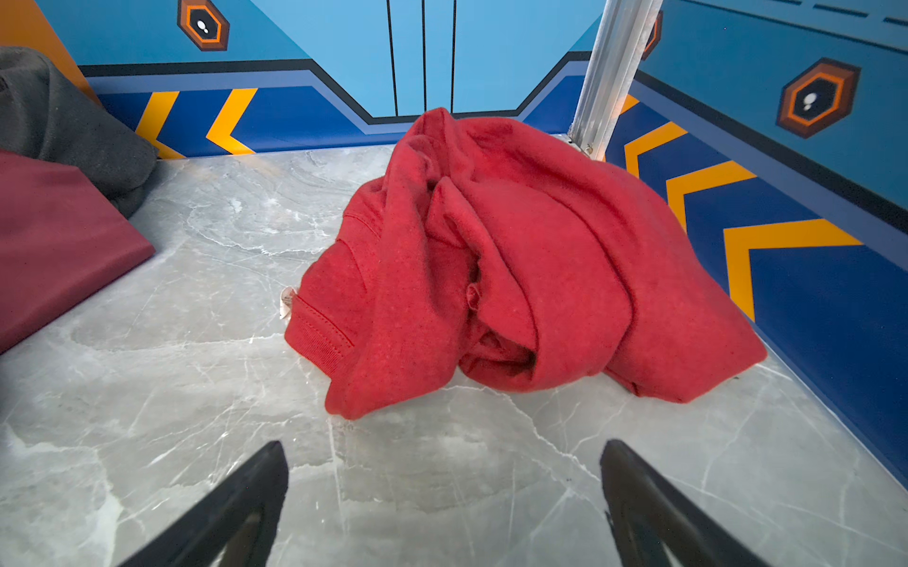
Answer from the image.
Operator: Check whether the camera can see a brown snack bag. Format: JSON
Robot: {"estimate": false}
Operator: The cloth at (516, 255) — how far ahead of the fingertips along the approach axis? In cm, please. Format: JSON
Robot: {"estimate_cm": 8.0}
